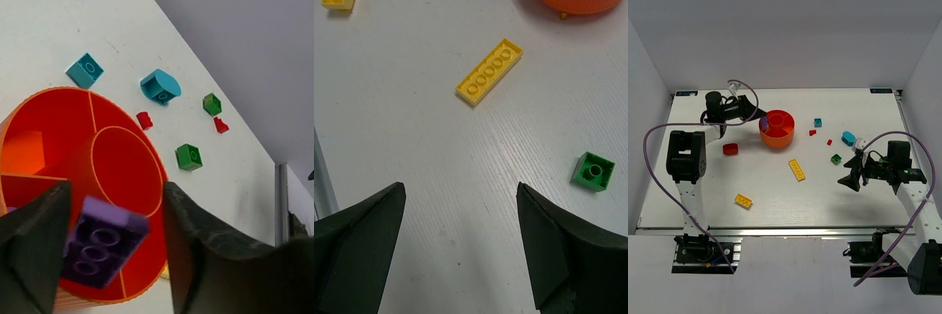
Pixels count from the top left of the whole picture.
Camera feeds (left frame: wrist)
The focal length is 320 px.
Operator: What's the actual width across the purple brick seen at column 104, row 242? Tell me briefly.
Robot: 0.028m, roughly.
